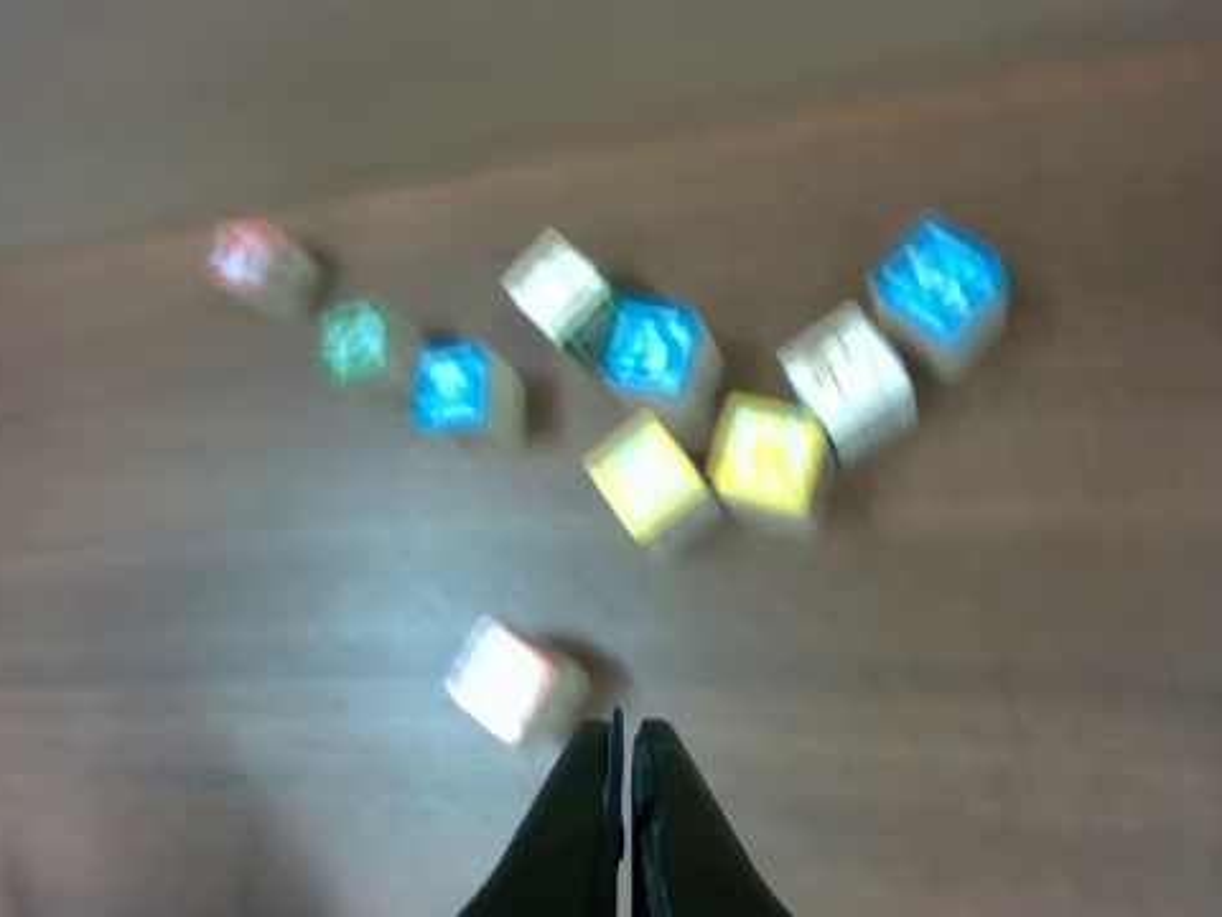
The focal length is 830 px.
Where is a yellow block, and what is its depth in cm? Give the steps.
Position in the image: (647, 480)
Edges: (610, 502), (681, 448)
Size in pixels = sqrt((681 - 610)^2 + (502 - 448)^2) = 89 px
Real size ≈ 3.0 cm
Distance from the camera = focal length * real size / size in pixels = 830 * 3.0 / 89 = 28.0 cm
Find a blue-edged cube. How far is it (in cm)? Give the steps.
Position in the image: (558, 289)
Edges: (539, 327), (596, 270)
Size in pixels = sqrt((596 - 539)^2 + (327 - 270)^2) = 81 px
Real size ≈ 3.0 cm
Distance from the camera = focal length * real size / size in pixels = 830 * 3.0 / 81 = 30.7 cm
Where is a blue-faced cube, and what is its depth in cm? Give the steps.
Position in the image: (467, 398)
Edges: (411, 392), (523, 392)
Size in pixels = 523 - 411 = 112 px
Real size ≈ 4.3 cm
Distance from the camera = focal length * real size / size in pixels = 830 * 4.3 / 112 = 31.9 cm
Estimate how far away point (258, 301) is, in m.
0.39
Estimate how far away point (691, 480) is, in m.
0.27
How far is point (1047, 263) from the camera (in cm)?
28.0
